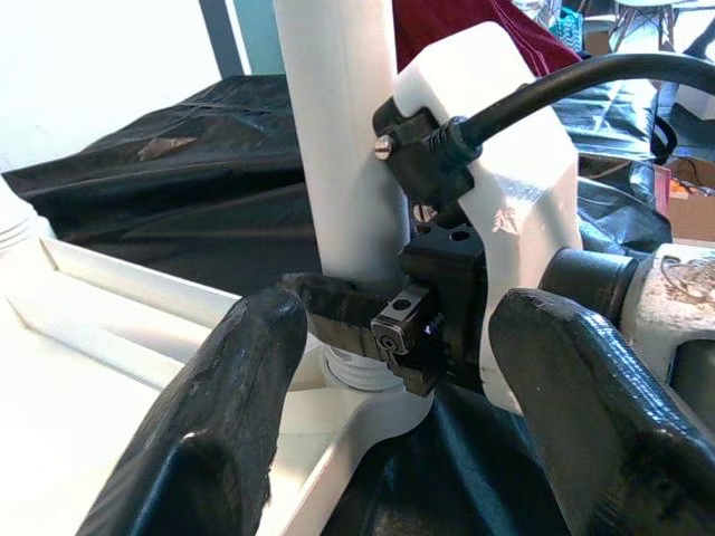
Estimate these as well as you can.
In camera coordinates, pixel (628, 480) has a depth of 60 mm.
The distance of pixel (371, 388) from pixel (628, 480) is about 137 mm.
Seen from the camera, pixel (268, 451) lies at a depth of 75 mm.
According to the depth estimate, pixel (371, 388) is 192 mm from the camera.
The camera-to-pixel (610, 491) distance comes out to 63 mm.
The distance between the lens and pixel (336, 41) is 126 mm.
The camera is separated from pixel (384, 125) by 134 mm.
